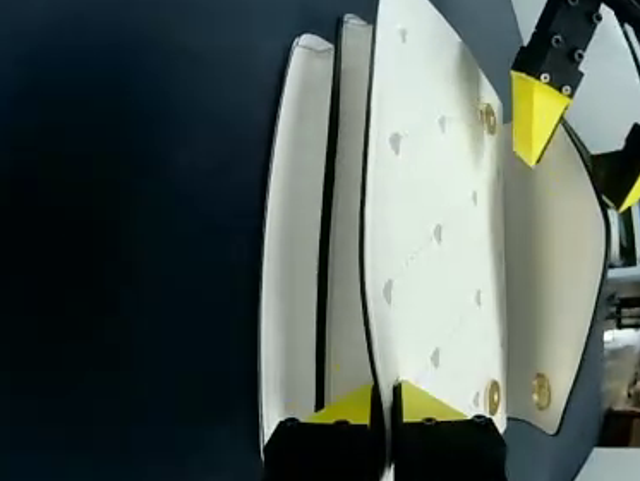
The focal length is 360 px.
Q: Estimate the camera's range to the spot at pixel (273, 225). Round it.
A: ~0.14 m
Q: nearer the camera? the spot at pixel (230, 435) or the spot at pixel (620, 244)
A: The spot at pixel (230, 435)
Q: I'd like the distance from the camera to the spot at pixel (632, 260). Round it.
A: ~1.78 m
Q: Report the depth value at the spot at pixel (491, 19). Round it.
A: ~0.33 m
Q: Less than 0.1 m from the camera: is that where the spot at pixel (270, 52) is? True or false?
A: False
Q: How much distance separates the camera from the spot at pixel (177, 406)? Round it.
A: ~0.11 m
